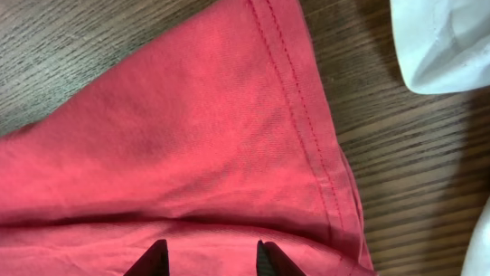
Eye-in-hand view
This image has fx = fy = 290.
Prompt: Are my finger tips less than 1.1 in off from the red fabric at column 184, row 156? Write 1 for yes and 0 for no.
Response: 0

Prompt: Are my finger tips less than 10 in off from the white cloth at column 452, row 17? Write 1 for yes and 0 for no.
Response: 1

